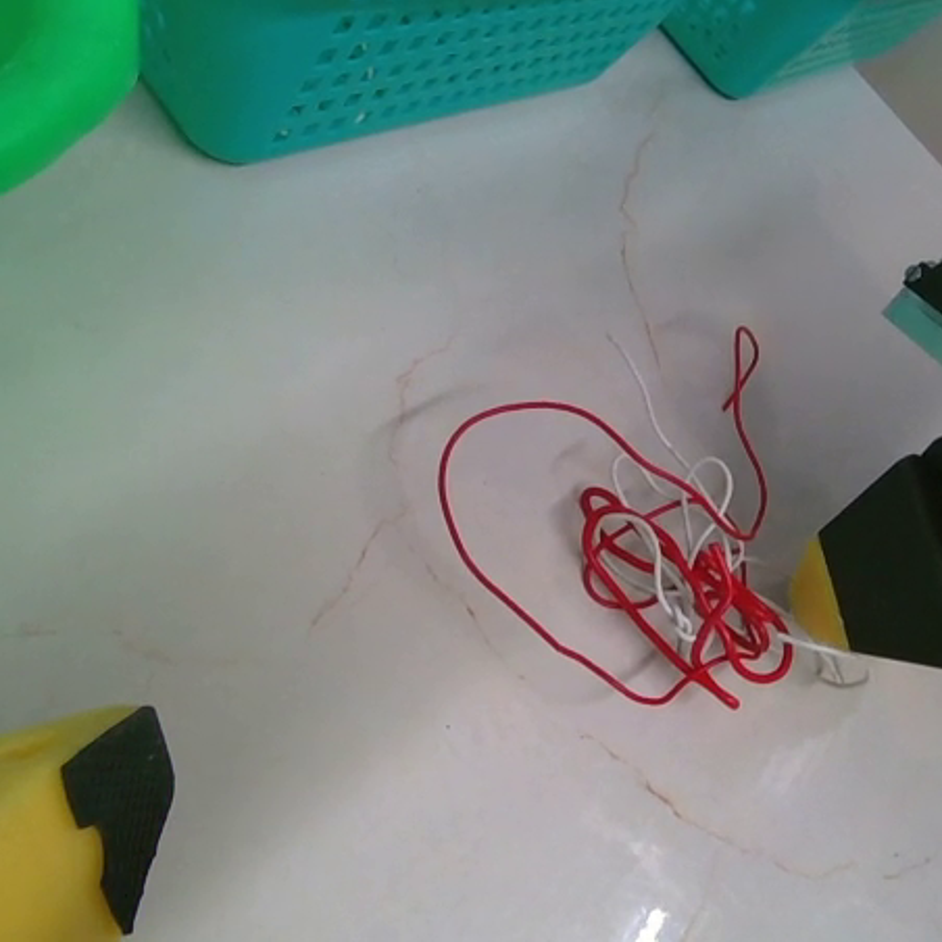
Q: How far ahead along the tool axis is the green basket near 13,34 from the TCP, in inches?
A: 4.0
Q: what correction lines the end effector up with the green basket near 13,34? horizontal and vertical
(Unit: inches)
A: 4.2 to the left, 2.9 up
